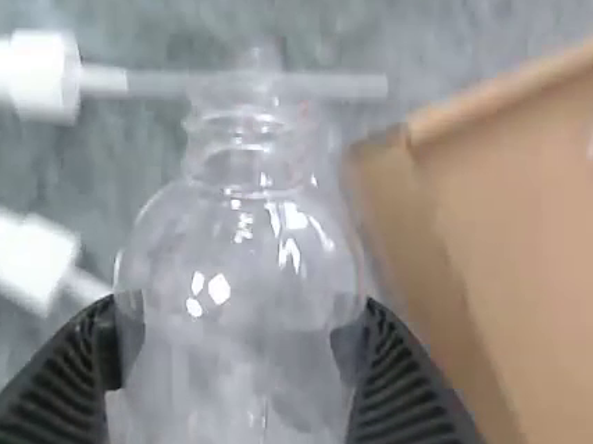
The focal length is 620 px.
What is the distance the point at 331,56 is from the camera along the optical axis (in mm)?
231

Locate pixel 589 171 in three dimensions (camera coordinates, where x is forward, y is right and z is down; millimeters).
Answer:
(263, 119, -21)

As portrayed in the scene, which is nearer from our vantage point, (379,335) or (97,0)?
(379,335)

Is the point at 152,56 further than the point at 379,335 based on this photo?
Yes

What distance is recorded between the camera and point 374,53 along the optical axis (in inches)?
9.28

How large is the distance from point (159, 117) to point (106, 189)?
3.1 centimetres

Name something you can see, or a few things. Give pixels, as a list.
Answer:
- uncapped clear bottle [238,247]

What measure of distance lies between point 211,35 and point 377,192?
0.080 m

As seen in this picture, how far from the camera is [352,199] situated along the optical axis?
0.226 metres

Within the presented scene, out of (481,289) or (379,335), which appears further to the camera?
(481,289)

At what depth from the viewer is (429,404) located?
0.101 m

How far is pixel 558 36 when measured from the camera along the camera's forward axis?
0.844 ft

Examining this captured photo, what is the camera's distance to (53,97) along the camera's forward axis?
19.2cm

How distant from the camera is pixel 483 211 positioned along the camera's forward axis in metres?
0.252

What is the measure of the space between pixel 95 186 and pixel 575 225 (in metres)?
0.189

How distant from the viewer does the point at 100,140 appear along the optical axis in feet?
0.678

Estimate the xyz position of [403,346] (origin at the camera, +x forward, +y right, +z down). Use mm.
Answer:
(116, 20, 23)
